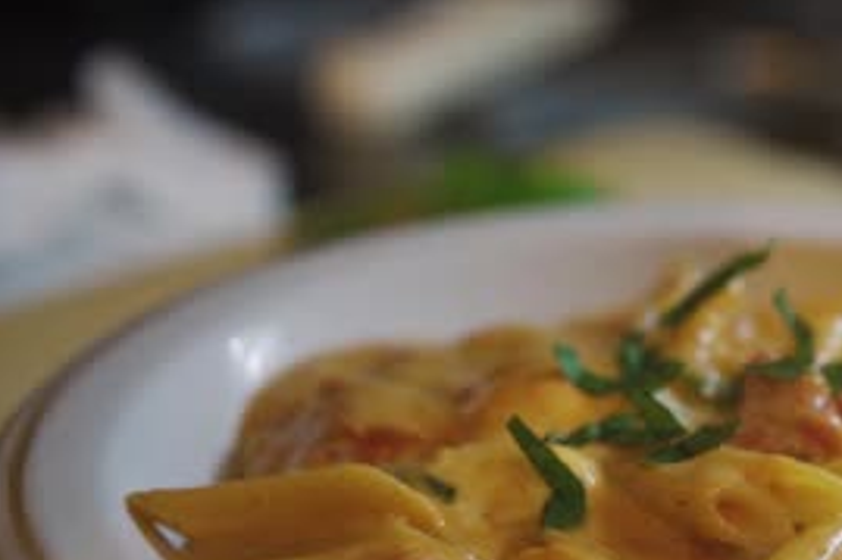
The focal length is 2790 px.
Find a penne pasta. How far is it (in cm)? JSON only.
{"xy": [674, 511], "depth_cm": 45.0}
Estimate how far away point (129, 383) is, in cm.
48.4
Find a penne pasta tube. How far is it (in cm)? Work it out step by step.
Position in the image: (277, 514)
Edge pixels: (142, 527), (430, 502)
Apparent span = √((430 - 142)² + (527 - 502)²) = 289 px
Actual span ≈ 4.7 cm
Distance = focal length × actual span / apparent span = 2790 × 4.7 / 289 = 45.4 cm
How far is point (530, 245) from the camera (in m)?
0.561
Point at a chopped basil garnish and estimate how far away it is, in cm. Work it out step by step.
Position in the image: (552, 477)
Edge pixels: (518, 417), (577, 524)
Apparent span = √((577 - 518)² + (524 - 417)²) = 122 px
Actual span ≈ 2.0 cm
Distance = focal length × actual span / apparent span = 2790 × 2.0 / 122 = 45.7 cm
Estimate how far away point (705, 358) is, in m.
0.503
